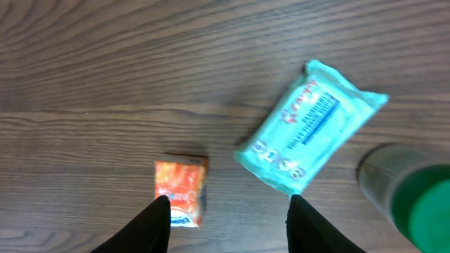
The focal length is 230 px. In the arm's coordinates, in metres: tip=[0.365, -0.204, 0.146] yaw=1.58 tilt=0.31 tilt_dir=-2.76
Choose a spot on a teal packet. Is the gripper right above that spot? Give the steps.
Teal packet: pixel (324, 109)
Spot straight below the gripper: (241, 135)
Gap right in the picture ~ 0.073 m
Gap up in the picture ~ 0.032 m
Picture right, in the arm's axes = (cos(yaw), sin(yaw)) = (cos(1.58), sin(1.58)) = (-0.009, 1.000)
Picture up, in the arm's axes = (-sin(yaw), cos(yaw)) = (-1.000, -0.009)
Move = gap right * picture right + gap up * picture up = 0.073 * (-0.009, 1.000) + 0.032 * (-1.000, -0.009) = (-0.033, 0.073) m
Goal = tip + move = (0.365, -0.204) + (-0.033, 0.073) = (0.332, -0.131) m
Length of the move = sqrt((-0.033)**2 + 0.073**2) = 0.080 m
Lined up (within 0.02 m)? 0.080 >= 0.02, so no
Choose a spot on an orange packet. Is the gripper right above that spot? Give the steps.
Orange packet: pixel (180, 169)
Spot straight below the gripper: (241, 135)
Gap right in the picture ~ -0.060 m
Gap up in the picture ~ -0.032 m
Picture right, in the arm's axes = (cos(yaw), sin(yaw)) = (cos(1.58), sin(1.58)) = (-0.009, 1.000)
Picture up, in the arm's axes = (-sin(yaw), cos(yaw)) = (-1.000, -0.009)
Move = gap right * picture right + gap up * picture up = -0.060 * (-0.009, 1.000) + (-0.032) * (-1.000, -0.009) = (0.033, -0.060) m
Goal = tip + move = (0.365, -0.204) + (0.033, -0.060) = (0.398, -0.264) m
Length of the move = sqrt(0.033**2 + (-0.060)**2) = 0.068 m
Lined up (within 0.02 m)? 0.068 >= 0.02, so no
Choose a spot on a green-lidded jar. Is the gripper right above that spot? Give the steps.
Green-lidded jar: pixel (403, 175)
Spot straight below the gripper: (241, 135)
Gap right in the picture ~ 0.127 m
Gap up in the picture ~ -0.014 m
Picture right, in the arm's axes = (cos(yaw), sin(yaw)) = (cos(1.58), sin(1.58)) = (-0.009, 1.000)
Picture up, in the arm's axes = (-sin(yaw), cos(yaw)) = (-1.000, -0.009)
Move = gap right * picture right + gap up * picture up = 0.127 * (-0.009, 1.000) + (-0.014) * (-1.000, -0.009) = (0.013, 0.127) m
Goal = tip + move = (0.365, -0.204) + (0.013, 0.127) = (0.378, -0.077) m
Length of the move = sqrt(0.013**2 + 0.127**2) = 0.128 m
Lined up (within 0.02 m)? 0.128 >= 0.02, so no
